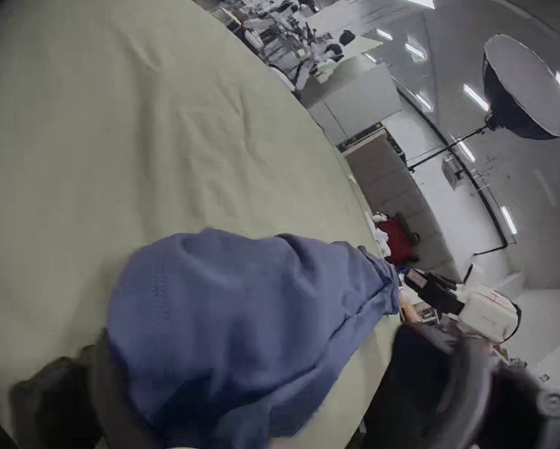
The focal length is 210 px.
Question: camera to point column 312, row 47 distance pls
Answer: 197.7 centimetres

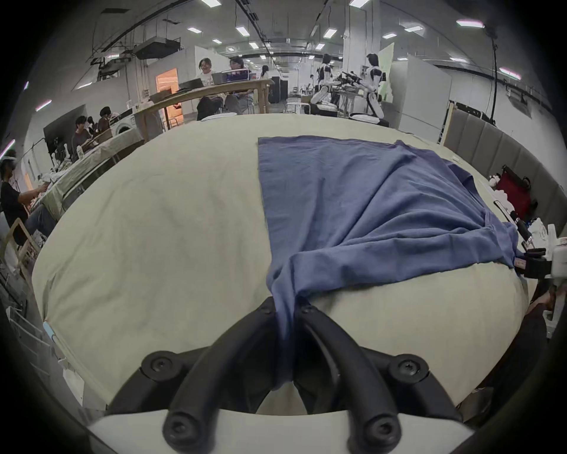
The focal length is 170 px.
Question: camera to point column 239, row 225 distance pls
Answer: 18.6 centimetres

